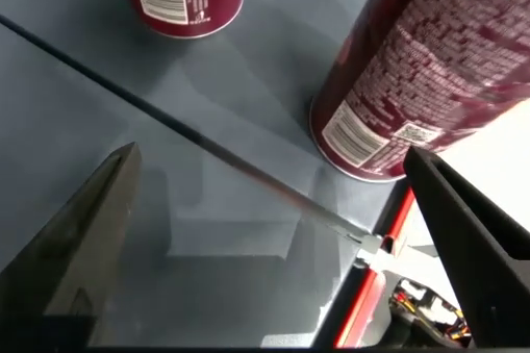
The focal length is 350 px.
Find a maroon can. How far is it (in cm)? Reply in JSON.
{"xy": [188, 7], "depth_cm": 17.6}
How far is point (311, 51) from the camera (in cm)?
20.0
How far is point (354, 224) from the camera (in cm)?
17.1
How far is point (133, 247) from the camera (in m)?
0.16
